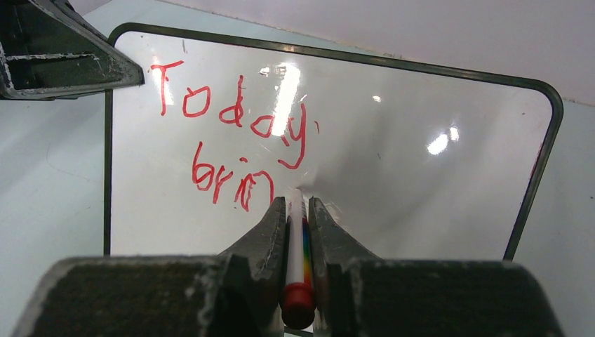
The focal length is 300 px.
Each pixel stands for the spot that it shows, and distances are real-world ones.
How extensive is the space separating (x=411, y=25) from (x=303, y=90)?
1.212 ft

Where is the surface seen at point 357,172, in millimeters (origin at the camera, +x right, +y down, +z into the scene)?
(38, 2, 202)

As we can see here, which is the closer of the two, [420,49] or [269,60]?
[269,60]

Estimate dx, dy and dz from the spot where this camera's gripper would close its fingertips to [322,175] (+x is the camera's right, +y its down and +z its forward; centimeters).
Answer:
(1.6, -1.3, 5.6)

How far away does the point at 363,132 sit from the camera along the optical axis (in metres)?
0.197

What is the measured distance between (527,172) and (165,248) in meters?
0.258

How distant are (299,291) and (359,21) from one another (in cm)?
51.8

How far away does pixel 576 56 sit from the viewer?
418mm

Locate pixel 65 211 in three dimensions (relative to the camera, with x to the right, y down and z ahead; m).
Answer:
(-0.250, 0.045, 0.318)

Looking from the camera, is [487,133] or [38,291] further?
[487,133]

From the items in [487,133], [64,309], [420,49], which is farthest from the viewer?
[420,49]

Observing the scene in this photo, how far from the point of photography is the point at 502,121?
0.182 m

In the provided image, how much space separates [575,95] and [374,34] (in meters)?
0.319

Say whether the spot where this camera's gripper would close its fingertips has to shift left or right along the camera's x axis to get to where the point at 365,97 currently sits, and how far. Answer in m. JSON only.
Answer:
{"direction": "right", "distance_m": 0.042}

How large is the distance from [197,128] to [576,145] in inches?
18.15

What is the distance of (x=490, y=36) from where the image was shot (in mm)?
440

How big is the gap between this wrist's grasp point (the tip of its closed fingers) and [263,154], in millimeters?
70

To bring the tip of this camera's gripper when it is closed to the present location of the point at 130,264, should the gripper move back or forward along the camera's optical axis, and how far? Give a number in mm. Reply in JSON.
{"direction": "back", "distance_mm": 114}

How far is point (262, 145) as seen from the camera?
208 mm

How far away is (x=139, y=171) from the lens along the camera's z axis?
22.5cm

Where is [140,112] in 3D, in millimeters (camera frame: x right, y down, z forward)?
(-115, -41, 217)

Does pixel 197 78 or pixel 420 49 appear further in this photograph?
pixel 420 49

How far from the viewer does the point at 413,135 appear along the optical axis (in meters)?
0.192

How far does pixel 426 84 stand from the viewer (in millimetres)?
186

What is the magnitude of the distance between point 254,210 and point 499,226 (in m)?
0.164

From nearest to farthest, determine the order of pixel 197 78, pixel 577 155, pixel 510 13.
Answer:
1. pixel 197 78
2. pixel 577 155
3. pixel 510 13

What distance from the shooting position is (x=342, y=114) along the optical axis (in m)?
0.197
